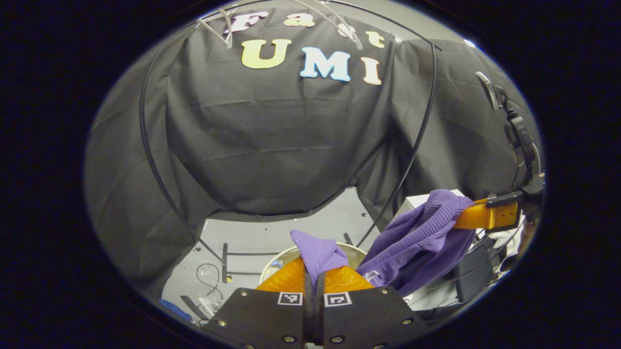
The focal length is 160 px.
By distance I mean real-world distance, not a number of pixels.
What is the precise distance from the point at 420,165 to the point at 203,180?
1.46 meters

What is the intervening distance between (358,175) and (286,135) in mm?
795

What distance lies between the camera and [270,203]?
1.04 metres

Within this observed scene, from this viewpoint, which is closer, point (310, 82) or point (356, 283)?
point (356, 283)

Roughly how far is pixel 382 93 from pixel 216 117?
3.963 feet

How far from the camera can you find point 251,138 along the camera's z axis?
33.33 inches

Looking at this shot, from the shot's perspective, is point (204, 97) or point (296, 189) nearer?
point (204, 97)

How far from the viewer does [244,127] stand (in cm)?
79.8

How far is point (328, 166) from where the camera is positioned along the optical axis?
112.0 centimetres

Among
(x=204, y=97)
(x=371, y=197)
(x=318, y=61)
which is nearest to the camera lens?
(x=204, y=97)

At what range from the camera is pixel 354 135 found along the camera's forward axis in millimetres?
1091

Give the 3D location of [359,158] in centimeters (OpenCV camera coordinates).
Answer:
(41.9, -19.3, 128.7)

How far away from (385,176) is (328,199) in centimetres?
55.1

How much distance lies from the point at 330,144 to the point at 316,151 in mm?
123

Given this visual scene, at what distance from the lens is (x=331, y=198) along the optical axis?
4.199 feet

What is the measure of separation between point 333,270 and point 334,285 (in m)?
0.02

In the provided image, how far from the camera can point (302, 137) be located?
955mm

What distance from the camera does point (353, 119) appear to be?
102.1 cm

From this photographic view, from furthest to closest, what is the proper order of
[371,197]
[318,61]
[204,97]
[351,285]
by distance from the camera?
[371,197], [318,61], [204,97], [351,285]

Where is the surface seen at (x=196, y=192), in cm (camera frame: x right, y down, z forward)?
(-74.0, 10.9, 79.7)

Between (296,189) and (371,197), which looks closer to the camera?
(296,189)

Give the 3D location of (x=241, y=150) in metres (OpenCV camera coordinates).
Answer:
(-0.415, -0.183, 0.854)

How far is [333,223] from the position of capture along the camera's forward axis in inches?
41.59
